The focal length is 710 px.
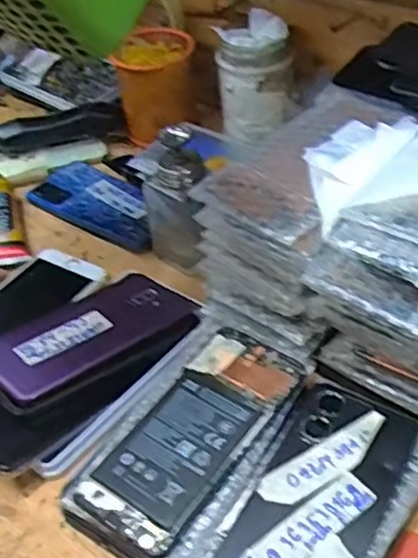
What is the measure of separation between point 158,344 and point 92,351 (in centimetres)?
4.9

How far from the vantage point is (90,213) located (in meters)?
0.654

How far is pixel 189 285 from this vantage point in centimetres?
60.9

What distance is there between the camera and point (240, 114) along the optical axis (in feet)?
2.246

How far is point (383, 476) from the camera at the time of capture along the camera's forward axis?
16.66 inches

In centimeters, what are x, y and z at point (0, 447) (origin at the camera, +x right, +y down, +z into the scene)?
(-13.9, 11.3, 47.1)

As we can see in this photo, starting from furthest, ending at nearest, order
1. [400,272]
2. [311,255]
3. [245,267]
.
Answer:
[245,267] > [311,255] > [400,272]

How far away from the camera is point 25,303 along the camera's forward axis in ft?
1.955

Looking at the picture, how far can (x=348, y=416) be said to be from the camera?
45.1 cm

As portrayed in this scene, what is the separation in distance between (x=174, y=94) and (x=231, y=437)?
0.400 metres

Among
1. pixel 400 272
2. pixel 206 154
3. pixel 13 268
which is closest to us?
pixel 400 272

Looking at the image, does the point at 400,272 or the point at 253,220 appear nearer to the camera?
the point at 400,272

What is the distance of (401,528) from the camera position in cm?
41.7

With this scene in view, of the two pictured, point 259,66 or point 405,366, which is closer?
point 405,366

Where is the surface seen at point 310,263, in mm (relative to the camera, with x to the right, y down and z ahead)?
(63, -9, 445)

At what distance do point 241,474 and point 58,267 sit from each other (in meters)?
0.267

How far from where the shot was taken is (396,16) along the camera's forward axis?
60.1cm

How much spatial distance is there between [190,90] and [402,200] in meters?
0.391

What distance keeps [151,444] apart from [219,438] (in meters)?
0.043

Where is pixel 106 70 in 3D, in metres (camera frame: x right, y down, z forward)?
(-0.120, -0.245, 0.838)

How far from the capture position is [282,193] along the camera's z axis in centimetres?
47.2

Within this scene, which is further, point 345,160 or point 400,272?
point 345,160

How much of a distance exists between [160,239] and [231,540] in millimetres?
290
